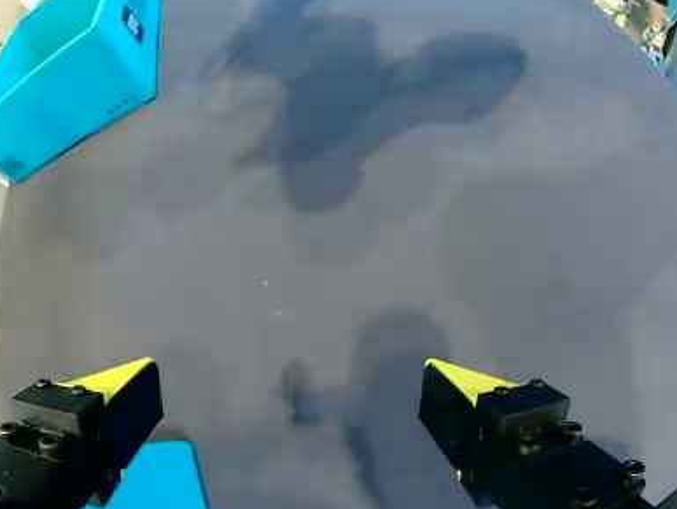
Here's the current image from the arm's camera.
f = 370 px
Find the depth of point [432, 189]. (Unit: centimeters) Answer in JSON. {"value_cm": 30.2}
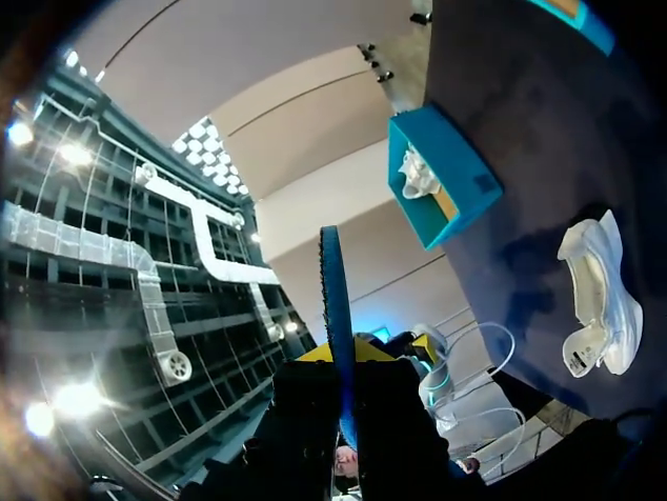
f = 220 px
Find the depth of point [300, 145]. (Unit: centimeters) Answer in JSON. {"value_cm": 205.6}
